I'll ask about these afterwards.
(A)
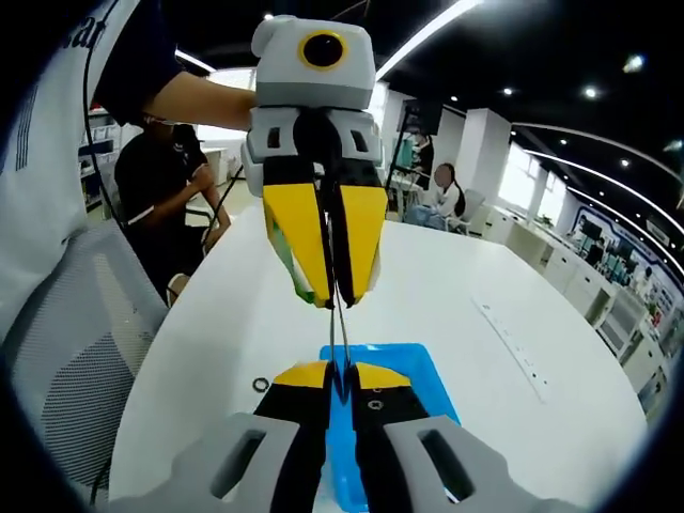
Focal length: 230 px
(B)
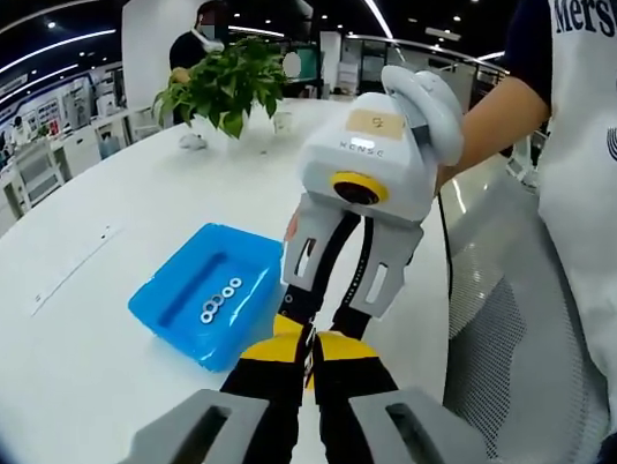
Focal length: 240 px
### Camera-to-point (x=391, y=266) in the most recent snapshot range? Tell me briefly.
Looks like 145 millimeters.

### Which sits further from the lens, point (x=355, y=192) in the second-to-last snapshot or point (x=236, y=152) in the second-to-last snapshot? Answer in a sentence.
Point (x=236, y=152) in the second-to-last snapshot is more distant.

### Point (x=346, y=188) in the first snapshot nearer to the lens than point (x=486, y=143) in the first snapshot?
Yep

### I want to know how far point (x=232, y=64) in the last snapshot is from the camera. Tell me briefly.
524 millimeters or so.

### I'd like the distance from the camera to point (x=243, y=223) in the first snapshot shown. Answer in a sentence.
It's 564 millimeters away.

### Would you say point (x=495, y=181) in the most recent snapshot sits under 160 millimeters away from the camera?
Nope

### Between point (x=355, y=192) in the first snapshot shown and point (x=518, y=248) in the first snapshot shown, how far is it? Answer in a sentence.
I get 3275 millimeters.

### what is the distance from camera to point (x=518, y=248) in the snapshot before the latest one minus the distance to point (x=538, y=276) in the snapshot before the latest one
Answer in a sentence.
Point (x=518, y=248) in the snapshot before the latest one is 1672 millimeters farther back.

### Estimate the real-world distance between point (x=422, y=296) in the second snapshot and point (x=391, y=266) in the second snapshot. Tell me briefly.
Around 190 millimeters.

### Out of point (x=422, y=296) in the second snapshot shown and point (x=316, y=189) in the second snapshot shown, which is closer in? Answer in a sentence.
Point (x=316, y=189) in the second snapshot shown is closer.

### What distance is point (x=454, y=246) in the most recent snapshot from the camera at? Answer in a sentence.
The depth is 379 millimeters.

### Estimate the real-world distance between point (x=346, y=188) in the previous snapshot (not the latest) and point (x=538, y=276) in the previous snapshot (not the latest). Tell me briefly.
About 1029 millimeters.

